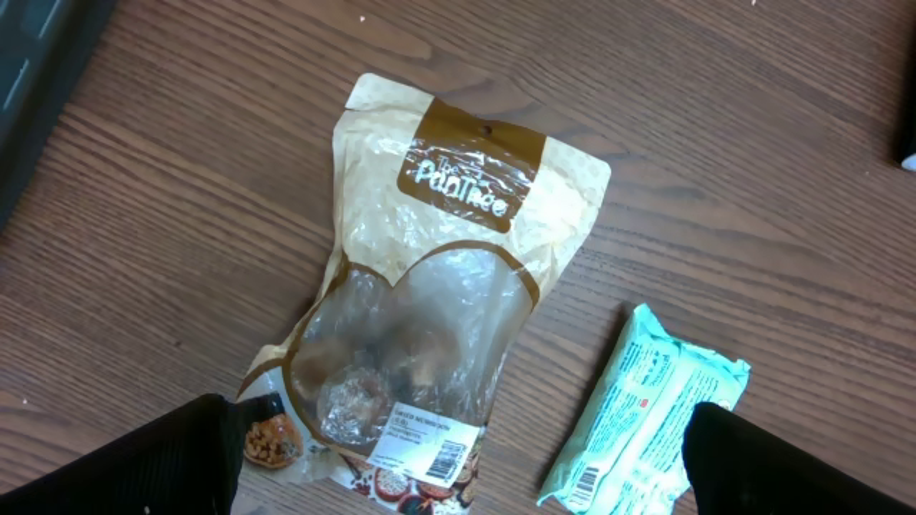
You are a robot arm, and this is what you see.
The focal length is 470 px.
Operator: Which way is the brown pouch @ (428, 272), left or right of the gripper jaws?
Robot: left
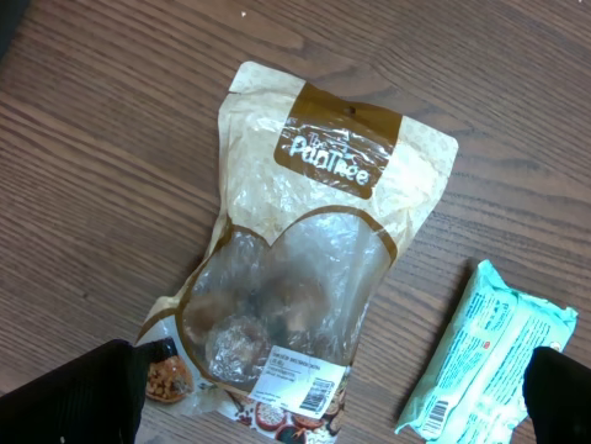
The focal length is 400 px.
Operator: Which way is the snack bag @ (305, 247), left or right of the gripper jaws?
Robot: left
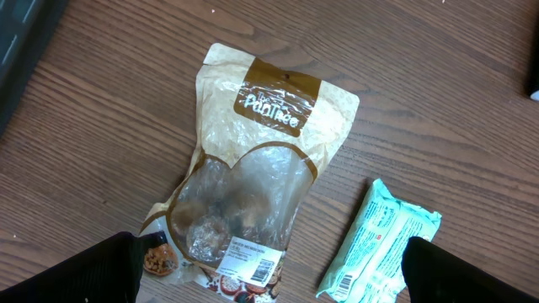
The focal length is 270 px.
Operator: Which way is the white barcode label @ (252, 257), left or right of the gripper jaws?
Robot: left
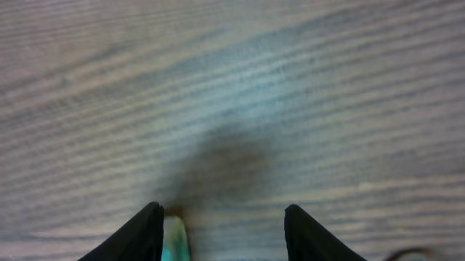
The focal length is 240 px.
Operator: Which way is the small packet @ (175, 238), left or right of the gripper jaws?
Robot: left
